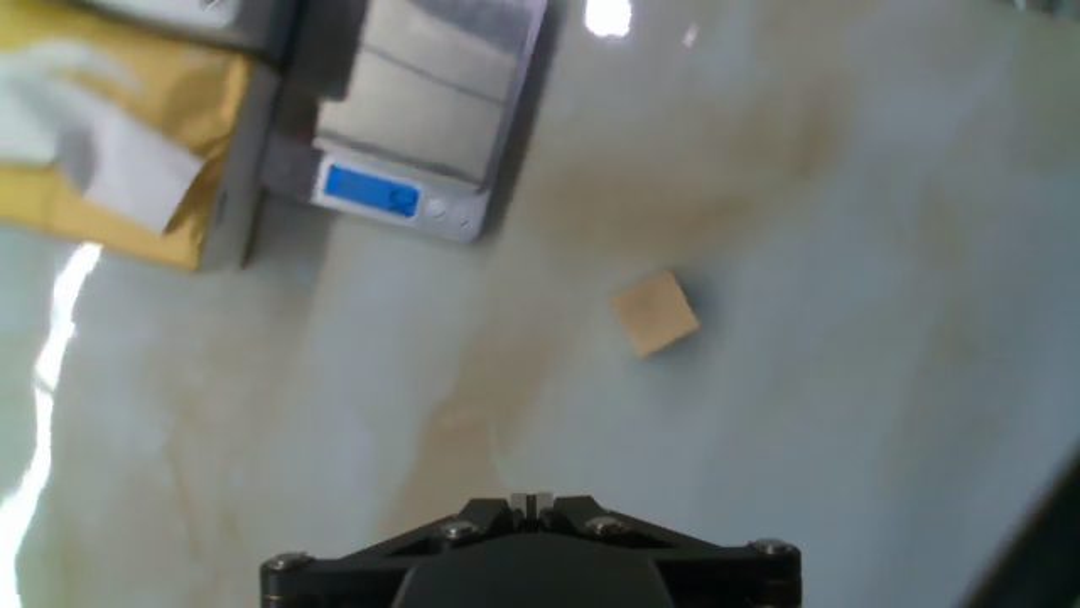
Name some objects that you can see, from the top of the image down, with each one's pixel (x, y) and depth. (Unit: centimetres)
- yellow tissue package: [215, 105]; 30.9 cm
- silver digital scale: [417, 139]; 35.0 cm
- white tissue: [120, 164]; 29.6 cm
- small wooden cube: [655, 313]; 34.8 cm

